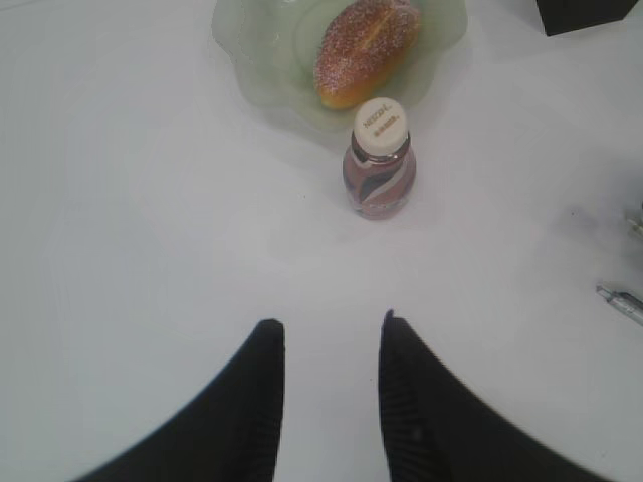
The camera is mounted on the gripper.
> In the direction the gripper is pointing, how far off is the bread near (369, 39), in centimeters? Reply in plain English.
The forward offset of the bread near (369, 39) from the gripper's fingertips along the approach axis is 33.6 cm.
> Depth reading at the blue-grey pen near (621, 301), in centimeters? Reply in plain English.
The blue-grey pen near (621, 301) is at a depth of 41.1 cm.
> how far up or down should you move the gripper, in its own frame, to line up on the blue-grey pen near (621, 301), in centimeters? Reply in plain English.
The up/down offset of the blue-grey pen near (621, 301) from the tool axis, in gripper coordinates, is 13.4 cm down.
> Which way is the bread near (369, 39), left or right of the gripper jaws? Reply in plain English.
With respect to the fingers, the bread near (369, 39) is located on the right.
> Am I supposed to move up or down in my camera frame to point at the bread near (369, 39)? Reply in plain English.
For the jaws to point directly at the bread near (369, 39), the camera frame direction is up.
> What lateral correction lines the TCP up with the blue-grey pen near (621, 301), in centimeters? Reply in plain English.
The arm's lateral step to align the jaws with the blue-grey pen near (621, 301) is 24.3 cm right.
